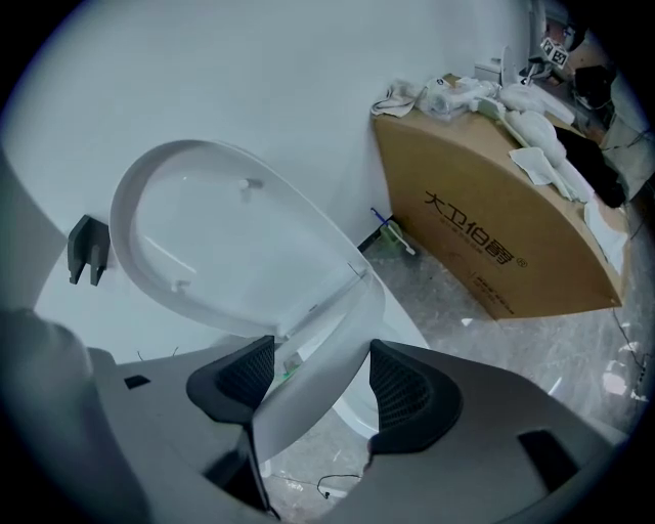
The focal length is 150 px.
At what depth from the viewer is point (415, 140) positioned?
313mm

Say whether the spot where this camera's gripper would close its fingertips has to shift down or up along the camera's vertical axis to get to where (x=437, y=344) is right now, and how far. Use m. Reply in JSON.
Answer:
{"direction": "down", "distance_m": 0.341}

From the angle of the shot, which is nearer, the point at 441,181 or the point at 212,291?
the point at 212,291

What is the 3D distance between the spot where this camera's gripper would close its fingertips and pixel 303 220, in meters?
0.230

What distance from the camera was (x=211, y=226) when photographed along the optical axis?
0.225 meters

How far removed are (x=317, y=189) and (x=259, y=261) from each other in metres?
0.317

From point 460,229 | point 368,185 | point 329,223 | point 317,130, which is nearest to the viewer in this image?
point 329,223

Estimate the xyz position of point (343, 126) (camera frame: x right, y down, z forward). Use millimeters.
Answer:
(52, -398, 362)

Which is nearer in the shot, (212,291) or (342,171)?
(212,291)

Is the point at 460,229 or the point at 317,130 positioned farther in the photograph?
the point at 460,229

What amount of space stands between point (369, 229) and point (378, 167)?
0.344m

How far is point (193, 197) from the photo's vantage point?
0.604 ft

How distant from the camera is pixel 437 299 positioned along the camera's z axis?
0.673m

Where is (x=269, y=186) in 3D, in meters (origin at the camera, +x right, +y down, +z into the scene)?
(-0.090, -0.124, 0.227)

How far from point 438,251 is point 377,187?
0.419 metres

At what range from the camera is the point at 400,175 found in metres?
0.489

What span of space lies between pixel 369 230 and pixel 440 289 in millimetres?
484

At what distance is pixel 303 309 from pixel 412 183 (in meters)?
0.562

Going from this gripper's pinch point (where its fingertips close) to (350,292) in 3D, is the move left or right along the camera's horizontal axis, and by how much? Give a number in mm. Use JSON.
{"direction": "right", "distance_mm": 79}

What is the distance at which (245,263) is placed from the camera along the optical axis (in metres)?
0.299

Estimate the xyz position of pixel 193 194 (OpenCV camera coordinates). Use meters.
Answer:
(-0.199, -0.104, 0.182)

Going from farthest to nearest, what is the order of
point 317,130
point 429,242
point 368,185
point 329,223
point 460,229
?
point 429,242 > point 368,185 > point 460,229 > point 317,130 > point 329,223

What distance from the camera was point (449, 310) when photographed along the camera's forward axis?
62.7 cm

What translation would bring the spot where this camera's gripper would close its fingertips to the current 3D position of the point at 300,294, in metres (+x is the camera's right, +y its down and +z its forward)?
(-0.064, 0.035, 0.328)

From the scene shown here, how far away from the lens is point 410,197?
0.537m

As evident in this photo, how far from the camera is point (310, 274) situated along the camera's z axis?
1.320 ft

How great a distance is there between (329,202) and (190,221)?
44.4 cm
